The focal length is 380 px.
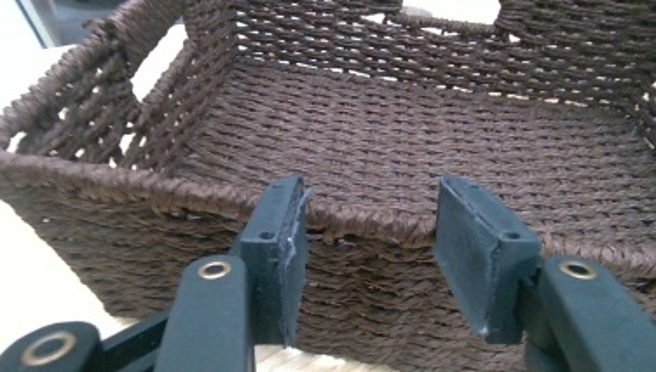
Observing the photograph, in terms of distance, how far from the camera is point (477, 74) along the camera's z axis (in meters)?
0.356

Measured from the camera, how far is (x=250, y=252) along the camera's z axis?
7.5cm

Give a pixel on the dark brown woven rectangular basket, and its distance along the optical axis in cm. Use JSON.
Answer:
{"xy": [381, 133], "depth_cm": 31.3}

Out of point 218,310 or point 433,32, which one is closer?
point 218,310

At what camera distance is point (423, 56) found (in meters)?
0.355

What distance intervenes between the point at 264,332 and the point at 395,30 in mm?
331

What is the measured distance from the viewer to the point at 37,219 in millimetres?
159

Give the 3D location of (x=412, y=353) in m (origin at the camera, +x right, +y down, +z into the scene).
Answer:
(0.042, 0.082, 0.185)

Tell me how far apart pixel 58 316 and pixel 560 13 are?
1.408ft

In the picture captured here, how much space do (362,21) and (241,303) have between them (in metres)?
0.339

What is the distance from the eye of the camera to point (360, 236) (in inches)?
4.79

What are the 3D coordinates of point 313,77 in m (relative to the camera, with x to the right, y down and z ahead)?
(-0.014, -0.103, 0.361)

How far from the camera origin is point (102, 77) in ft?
0.682

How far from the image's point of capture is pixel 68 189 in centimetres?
13.8

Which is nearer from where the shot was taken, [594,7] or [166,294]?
[166,294]

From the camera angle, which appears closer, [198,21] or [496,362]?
[496,362]

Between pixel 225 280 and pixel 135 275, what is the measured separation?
0.437 feet

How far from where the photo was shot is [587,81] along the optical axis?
345mm
